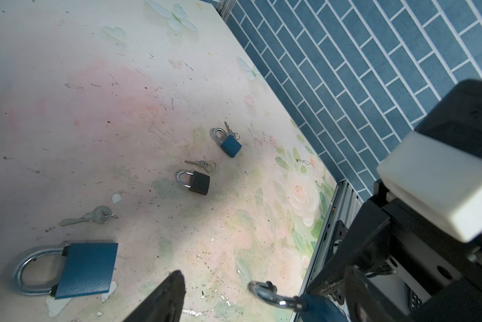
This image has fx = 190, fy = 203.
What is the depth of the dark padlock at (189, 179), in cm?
29.1
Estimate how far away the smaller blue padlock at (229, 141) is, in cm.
38.6
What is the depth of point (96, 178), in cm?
23.7
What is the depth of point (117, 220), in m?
0.233
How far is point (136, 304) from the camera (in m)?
0.211
